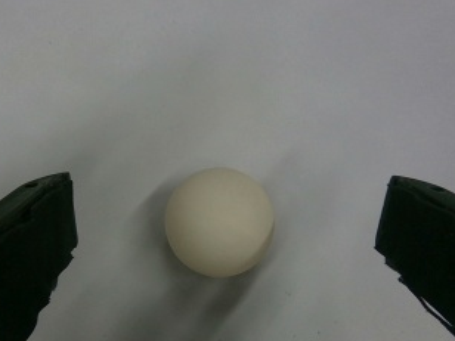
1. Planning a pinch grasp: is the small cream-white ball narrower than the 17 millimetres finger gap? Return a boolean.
False
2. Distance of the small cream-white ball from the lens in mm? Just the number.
103
